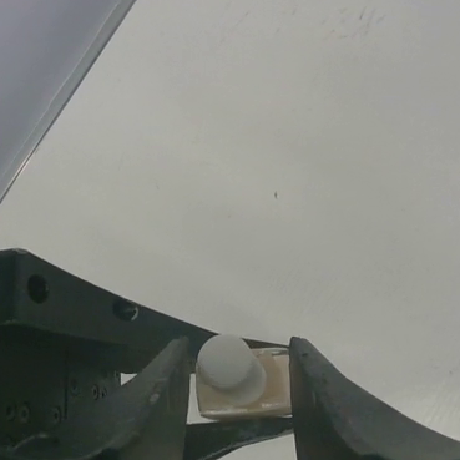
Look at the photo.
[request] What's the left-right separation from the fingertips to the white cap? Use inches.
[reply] left 0.1
